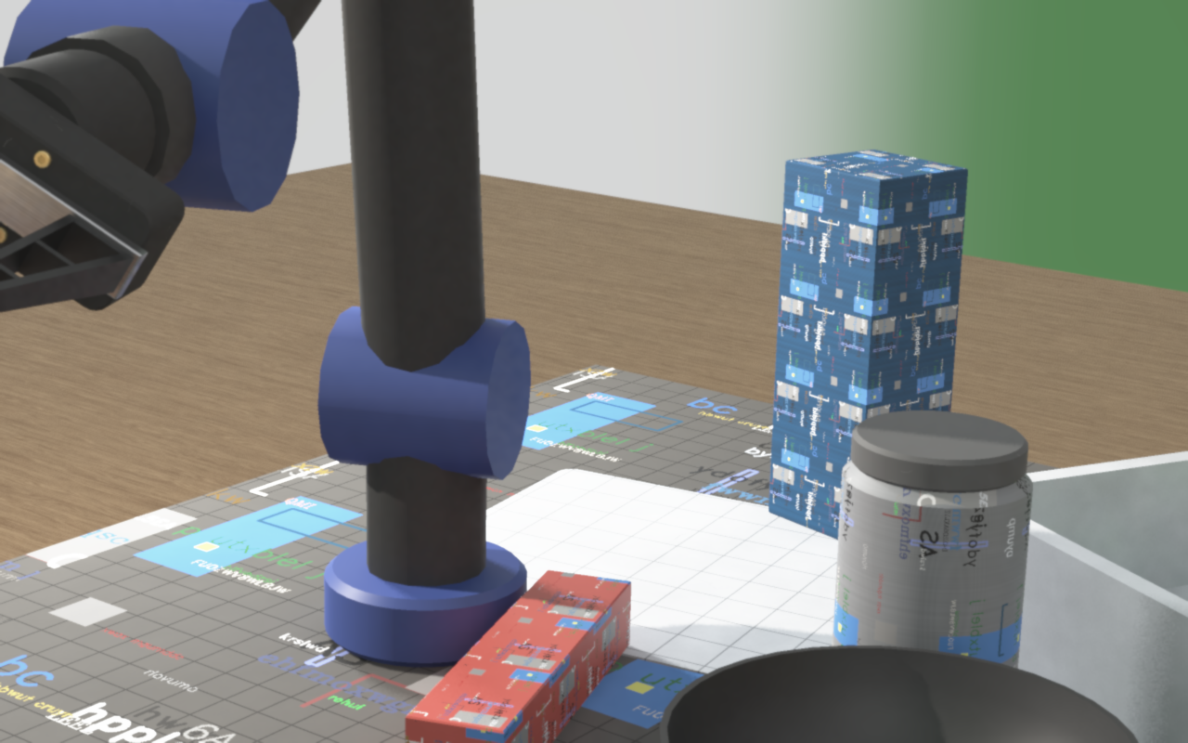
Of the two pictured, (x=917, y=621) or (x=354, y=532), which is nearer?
(x=917, y=621)

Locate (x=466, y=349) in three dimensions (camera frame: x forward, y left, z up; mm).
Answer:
(1023, 60, 10)

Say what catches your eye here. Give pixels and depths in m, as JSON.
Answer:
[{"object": "box", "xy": [530, 665], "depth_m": 0.969}]

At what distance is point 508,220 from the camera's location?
641.1 centimetres

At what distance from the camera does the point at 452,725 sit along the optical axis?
908mm

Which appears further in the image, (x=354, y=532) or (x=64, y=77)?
(x=354, y=532)

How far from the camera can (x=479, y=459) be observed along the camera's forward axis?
3.371 ft

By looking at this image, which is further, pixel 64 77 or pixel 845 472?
pixel 845 472

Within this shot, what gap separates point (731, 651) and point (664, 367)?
12.531 feet

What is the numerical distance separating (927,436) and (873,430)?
0.078 ft

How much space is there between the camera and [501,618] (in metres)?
1.021

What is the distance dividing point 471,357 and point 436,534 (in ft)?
0.301

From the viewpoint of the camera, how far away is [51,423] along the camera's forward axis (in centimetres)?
437.3

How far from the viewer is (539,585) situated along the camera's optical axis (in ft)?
3.486

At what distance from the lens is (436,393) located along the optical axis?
1.020 meters

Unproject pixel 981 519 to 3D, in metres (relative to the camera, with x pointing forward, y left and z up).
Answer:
(0.927, -0.165, -0.063)

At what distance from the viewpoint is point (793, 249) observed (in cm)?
122.9

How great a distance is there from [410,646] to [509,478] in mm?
299
